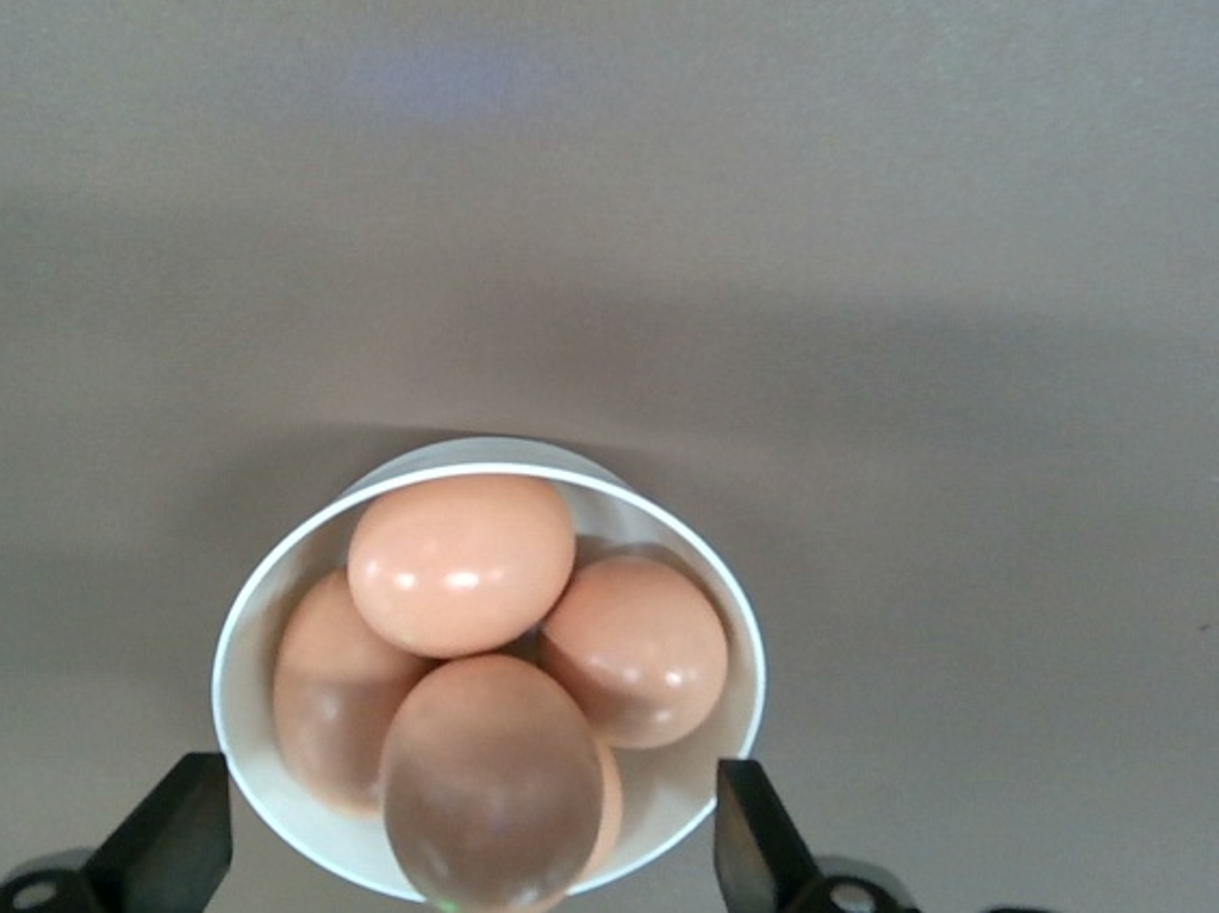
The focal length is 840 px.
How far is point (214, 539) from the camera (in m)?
0.209
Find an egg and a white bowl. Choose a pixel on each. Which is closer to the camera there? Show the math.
Egg: at (459, 560), depth ≈ 16.4 cm
White bowl: at (670, 782), depth ≈ 19.7 cm
Depths: 16.4 < 19.7
Answer: egg
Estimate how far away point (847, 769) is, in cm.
25.3
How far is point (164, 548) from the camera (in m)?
0.209
